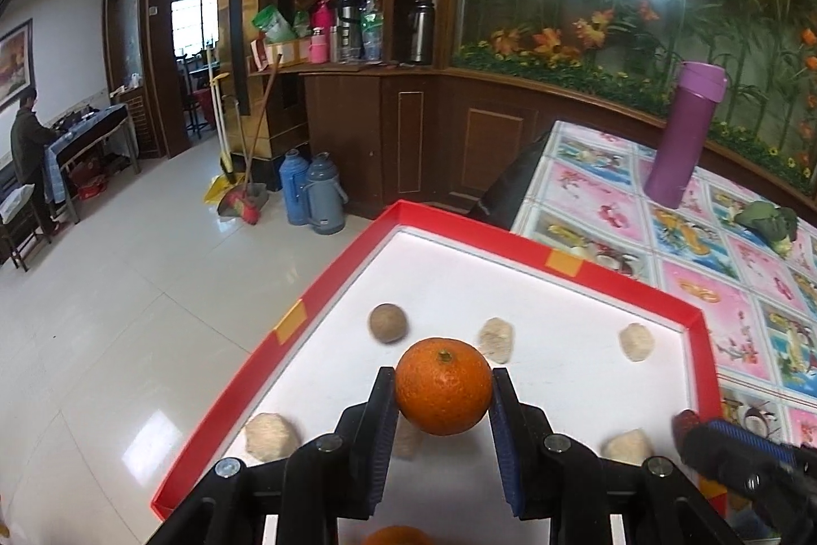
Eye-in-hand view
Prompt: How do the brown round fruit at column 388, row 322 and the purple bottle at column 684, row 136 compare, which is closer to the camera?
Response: The brown round fruit.

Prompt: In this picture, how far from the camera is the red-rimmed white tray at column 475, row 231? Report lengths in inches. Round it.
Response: 10in.

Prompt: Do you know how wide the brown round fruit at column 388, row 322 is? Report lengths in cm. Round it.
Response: 2cm.

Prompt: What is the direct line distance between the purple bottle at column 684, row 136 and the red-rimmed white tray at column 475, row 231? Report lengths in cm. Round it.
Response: 35cm.

